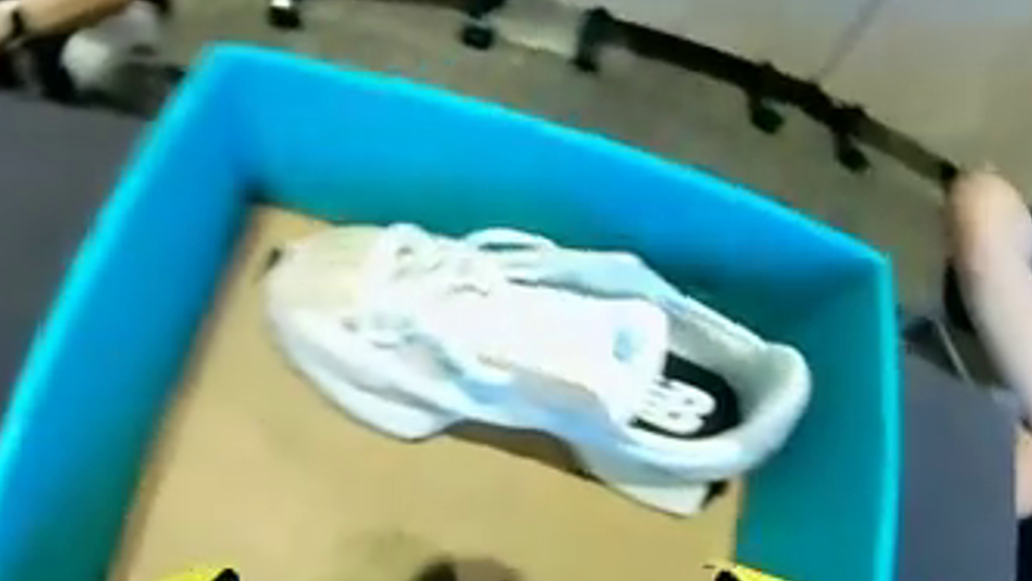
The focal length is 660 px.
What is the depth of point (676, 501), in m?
0.362
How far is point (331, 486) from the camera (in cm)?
34.8
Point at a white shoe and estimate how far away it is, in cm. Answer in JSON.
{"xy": [427, 333], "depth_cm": 29.7}
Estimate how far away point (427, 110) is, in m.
0.301
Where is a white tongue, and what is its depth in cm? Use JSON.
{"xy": [557, 337], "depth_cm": 30.7}
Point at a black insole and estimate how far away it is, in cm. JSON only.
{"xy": [697, 405], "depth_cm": 35.3}
